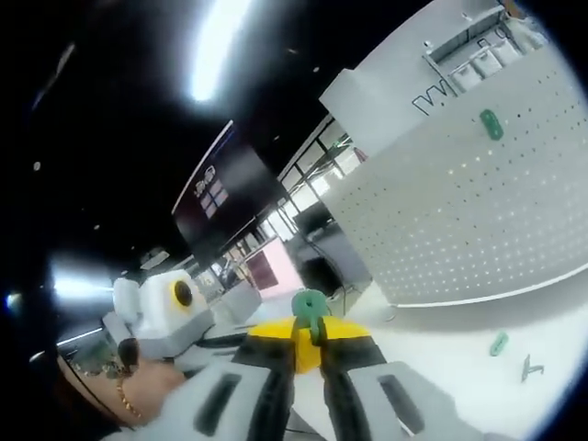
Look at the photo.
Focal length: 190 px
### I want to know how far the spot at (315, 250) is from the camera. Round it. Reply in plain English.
The distance between the lens and the spot at (315, 250) is 9 feet.

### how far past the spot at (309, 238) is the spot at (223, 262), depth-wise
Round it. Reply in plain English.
The range offset of the spot at (223, 262) beyond the spot at (309, 238) is 6 feet.

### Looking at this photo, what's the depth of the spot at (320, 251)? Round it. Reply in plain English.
The distance between the lens and the spot at (320, 251) is 9 feet.

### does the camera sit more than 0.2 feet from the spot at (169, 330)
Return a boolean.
true

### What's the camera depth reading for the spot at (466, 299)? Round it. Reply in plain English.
Seen from the camera, the spot at (466, 299) lies at a depth of 1 foot.

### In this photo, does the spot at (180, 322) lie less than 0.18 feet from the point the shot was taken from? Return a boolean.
false

